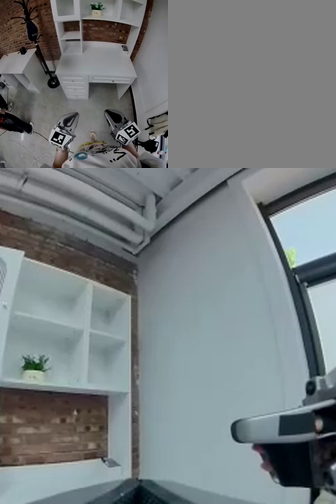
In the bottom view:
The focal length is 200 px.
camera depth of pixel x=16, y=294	40.8 inches
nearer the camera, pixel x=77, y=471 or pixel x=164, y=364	pixel x=77, y=471
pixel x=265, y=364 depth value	39.1 inches
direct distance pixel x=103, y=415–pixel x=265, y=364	42.0 inches
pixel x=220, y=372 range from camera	45.1 inches
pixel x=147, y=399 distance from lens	58.4 inches
